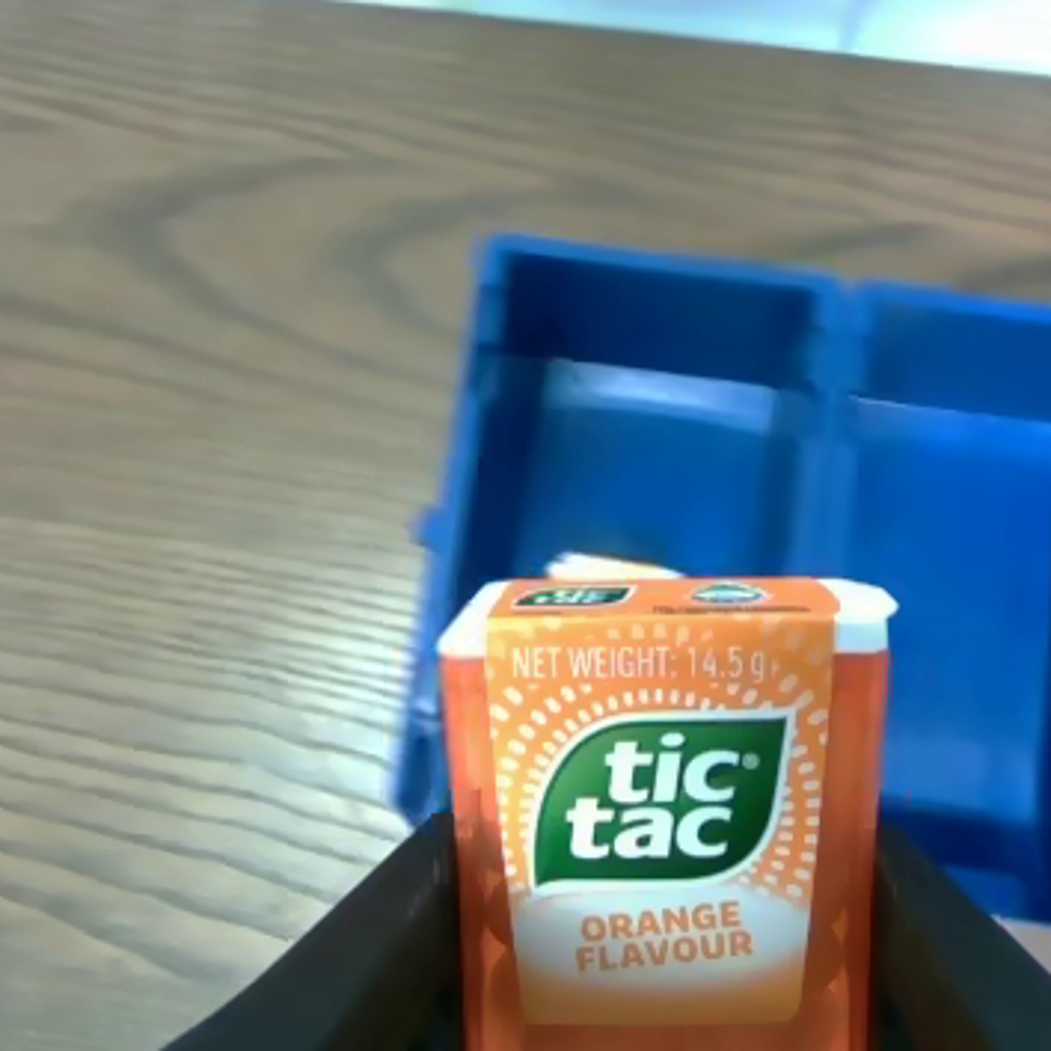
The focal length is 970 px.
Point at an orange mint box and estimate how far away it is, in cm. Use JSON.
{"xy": [663, 705], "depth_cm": 8.1}
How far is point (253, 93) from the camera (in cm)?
36.4
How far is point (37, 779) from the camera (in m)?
0.322
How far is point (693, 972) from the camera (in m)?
0.084
